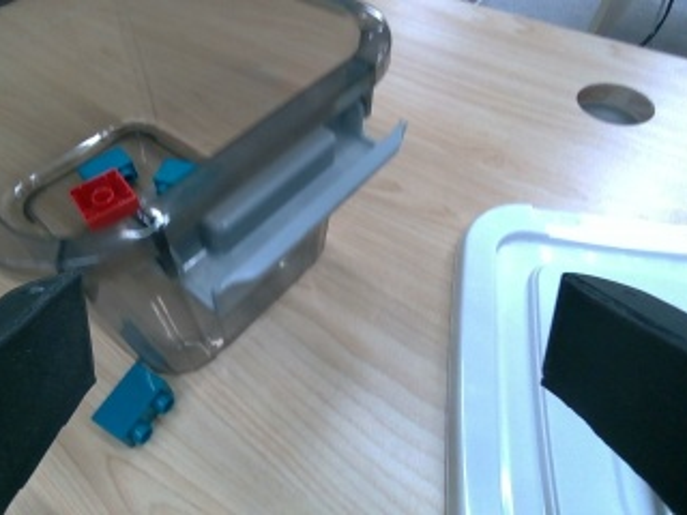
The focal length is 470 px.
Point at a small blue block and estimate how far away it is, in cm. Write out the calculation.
Location: (140, 398)
Opposite edges: (113, 389), (152, 419)
Apparent span = √((152 - 113)² + (419 - 389)²) = 49 px
Real span ≈ 2.3 cm
Depth = focal length × real span / apparent span = 470 × 2.3 / 49 = 22.1 cm
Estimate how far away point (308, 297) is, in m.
0.254
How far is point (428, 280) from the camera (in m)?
0.255
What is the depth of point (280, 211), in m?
0.154
